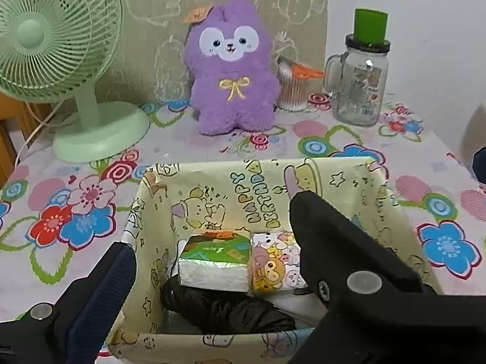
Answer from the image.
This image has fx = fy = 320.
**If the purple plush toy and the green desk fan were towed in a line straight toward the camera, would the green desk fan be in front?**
yes

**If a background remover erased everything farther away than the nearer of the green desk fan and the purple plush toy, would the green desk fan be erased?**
no

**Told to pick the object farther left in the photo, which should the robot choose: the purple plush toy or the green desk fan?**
the green desk fan

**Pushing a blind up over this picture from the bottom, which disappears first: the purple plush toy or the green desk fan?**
the purple plush toy

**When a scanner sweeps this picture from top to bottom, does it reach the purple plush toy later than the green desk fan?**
yes

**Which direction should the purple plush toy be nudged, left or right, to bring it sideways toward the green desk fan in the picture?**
left

